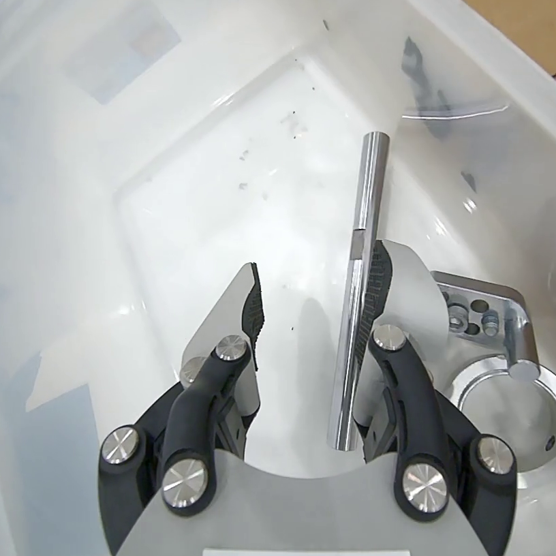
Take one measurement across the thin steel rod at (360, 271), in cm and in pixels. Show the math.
Actual size ~ 15.3 cm
Edge pixels: (341, 450), (376, 131)
Size in the image = sqrt((376 - 341)**2 + (450 - 131)**2) = 321 px
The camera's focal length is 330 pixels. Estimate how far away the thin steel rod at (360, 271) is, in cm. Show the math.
Depth = focal length * actual size / size in the image = 330 * 15.3 / 321 = 15.7 cm
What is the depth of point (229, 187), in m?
0.205
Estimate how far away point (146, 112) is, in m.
0.242
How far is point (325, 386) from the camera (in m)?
0.162
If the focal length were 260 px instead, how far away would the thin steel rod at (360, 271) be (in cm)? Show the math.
Depth = focal length * actual size / size in the image = 260 * 15.3 / 321 = 12.4 cm
